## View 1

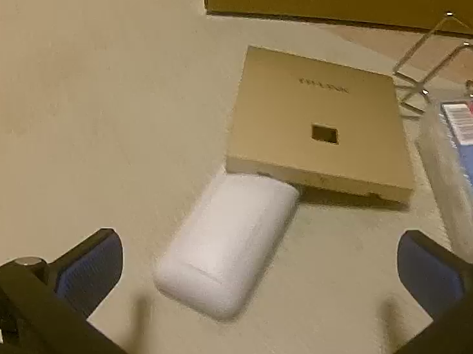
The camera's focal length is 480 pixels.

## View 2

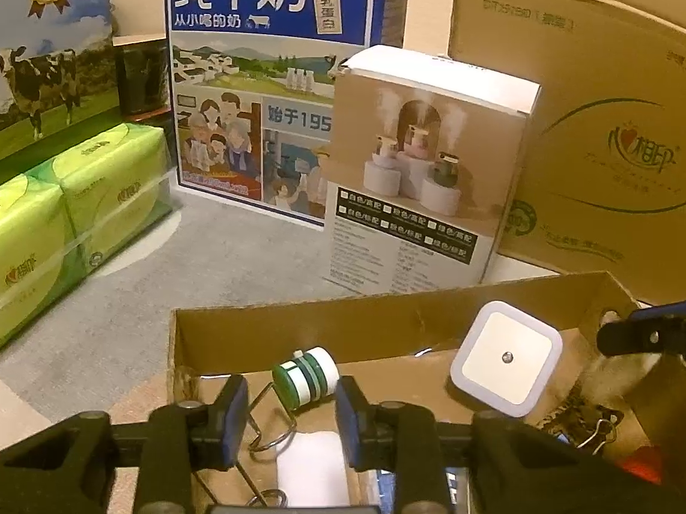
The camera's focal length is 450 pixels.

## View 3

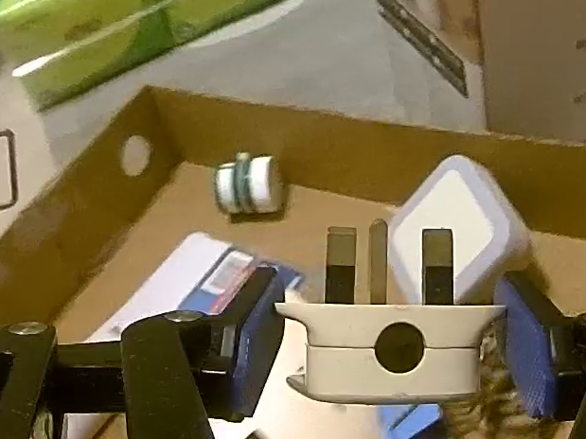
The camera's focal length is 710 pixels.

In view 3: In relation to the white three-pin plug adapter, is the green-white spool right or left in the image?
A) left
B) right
A)

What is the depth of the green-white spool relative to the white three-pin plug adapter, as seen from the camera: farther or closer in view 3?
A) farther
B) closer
A)

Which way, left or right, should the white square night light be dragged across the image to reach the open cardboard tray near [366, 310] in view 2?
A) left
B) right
A)

